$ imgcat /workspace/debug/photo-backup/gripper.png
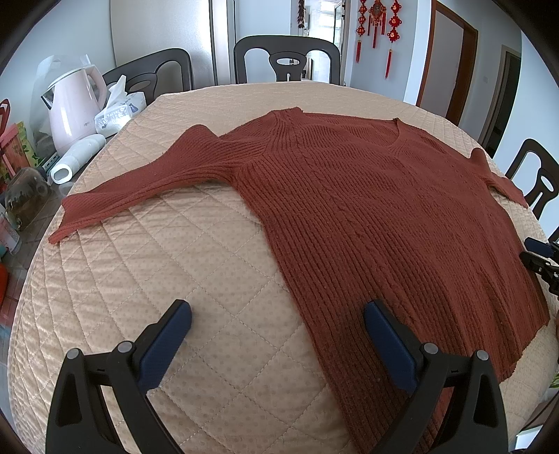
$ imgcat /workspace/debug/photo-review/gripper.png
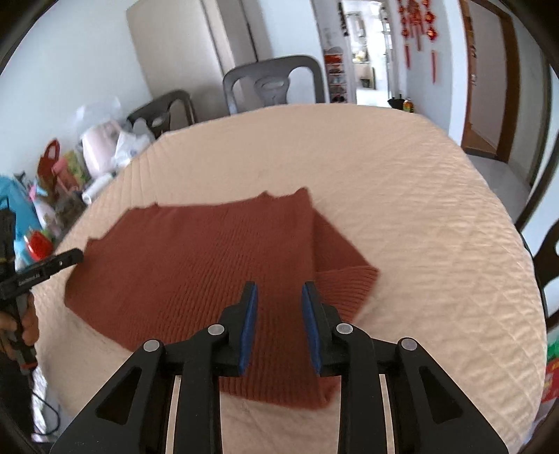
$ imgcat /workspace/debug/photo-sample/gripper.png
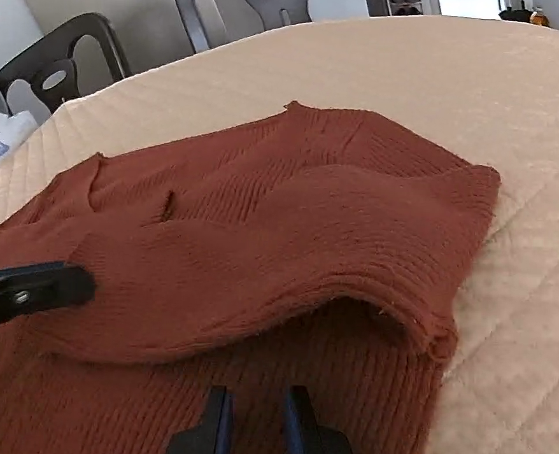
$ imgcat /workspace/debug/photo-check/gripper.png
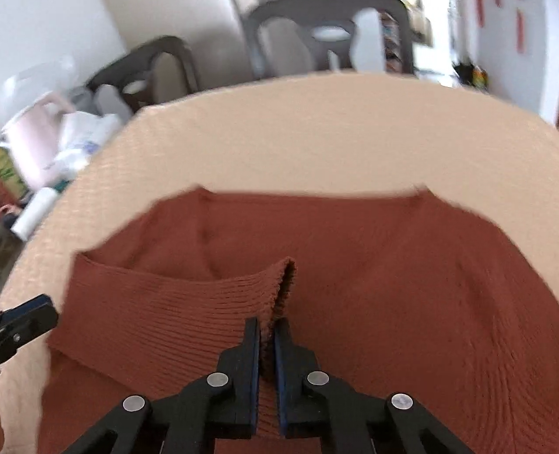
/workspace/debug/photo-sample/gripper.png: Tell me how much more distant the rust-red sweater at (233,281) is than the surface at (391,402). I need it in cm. Roughly 3.9 centimeters
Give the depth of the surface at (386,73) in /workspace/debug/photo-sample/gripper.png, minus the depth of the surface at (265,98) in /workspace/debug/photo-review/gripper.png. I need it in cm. -42.4 centimeters
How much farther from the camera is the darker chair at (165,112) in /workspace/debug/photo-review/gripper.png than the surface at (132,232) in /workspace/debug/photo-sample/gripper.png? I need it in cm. 57.3 centimeters
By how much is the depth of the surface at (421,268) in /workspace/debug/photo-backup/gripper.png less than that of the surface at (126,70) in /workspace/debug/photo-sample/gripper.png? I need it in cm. 65.6 centimeters
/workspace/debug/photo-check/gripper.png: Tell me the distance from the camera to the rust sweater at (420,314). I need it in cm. Roughly 12.4 centimeters
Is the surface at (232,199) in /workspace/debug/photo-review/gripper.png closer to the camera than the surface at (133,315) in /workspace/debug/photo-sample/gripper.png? Nope
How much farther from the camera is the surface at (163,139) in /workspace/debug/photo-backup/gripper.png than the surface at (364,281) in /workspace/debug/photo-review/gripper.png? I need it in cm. 11.8 centimeters
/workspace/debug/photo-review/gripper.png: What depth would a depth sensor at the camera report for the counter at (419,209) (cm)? Roughly 19.3 centimeters
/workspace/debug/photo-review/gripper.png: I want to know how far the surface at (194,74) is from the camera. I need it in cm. Roughly 89.3 centimeters
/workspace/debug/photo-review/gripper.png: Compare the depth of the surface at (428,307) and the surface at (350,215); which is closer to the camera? The surface at (428,307)
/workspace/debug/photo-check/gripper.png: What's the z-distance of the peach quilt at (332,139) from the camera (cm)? Roughly 26.6 centimeters
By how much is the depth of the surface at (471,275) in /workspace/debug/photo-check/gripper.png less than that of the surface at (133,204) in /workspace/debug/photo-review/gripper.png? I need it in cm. 22.1 centimeters
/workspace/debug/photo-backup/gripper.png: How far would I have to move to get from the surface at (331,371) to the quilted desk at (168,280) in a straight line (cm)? Roughly 10.9 centimeters
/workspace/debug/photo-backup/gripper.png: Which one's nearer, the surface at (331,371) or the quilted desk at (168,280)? The surface at (331,371)
